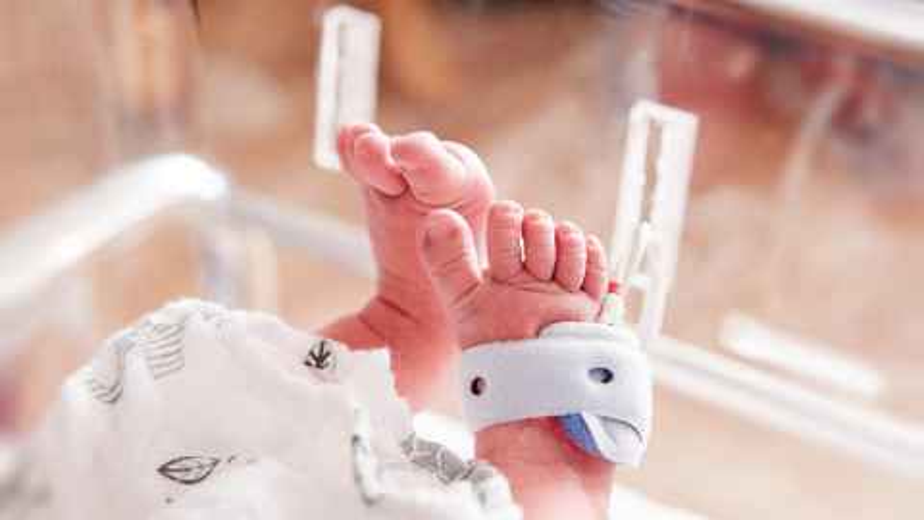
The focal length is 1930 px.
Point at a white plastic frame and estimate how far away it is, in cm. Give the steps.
Location: (667, 208)
Edges: (641, 343), (663, 104)
Size in the image = sqrt((663 - 641)**2 + (343 - 104)**2) = 240 px
Actual size ~ 5.7 cm
Distance from the camera = focal length * actual size / size in the image = 1930 * 5.7 / 240 = 45.8 cm
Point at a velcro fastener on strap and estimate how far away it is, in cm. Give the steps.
Location: (564, 384)
Edges: (461, 370), (649, 395)
Size in the image = sqrt((649 - 461)**2 + (395 - 370)**2) = 190 px
Actual size ~ 4.2 cm
Distance from the camera = focal length * actual size / size in the image = 1930 * 4.2 / 190 = 42.7 cm
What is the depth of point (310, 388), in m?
0.433
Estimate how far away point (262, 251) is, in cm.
56.5
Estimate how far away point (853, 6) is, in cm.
46.0
